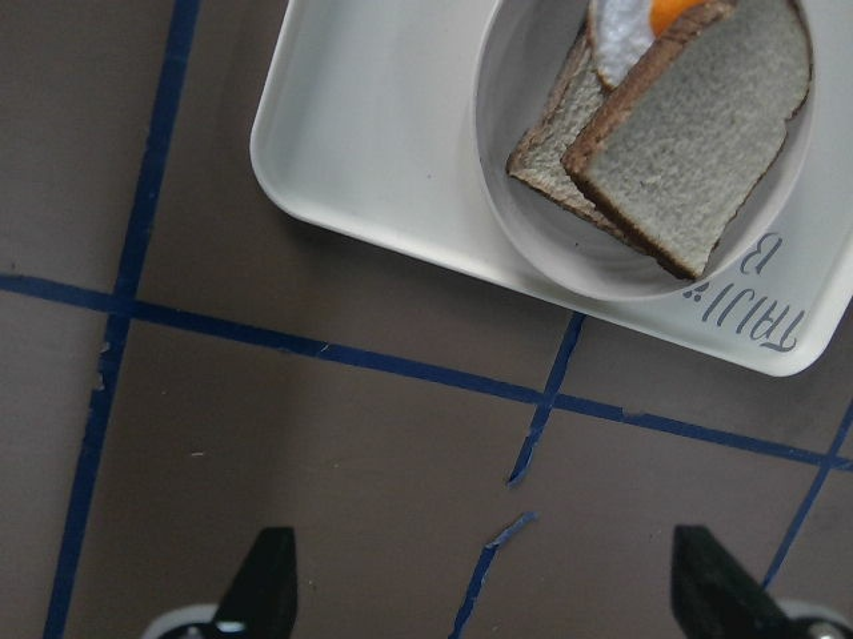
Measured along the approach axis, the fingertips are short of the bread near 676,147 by 16.3 centimeters.
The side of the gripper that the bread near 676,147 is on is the right.
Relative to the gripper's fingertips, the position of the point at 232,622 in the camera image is lower.
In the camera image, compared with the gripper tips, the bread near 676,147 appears higher.
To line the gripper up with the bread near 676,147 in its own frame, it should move 10.9 centimeters right and 12.7 centimeters up.
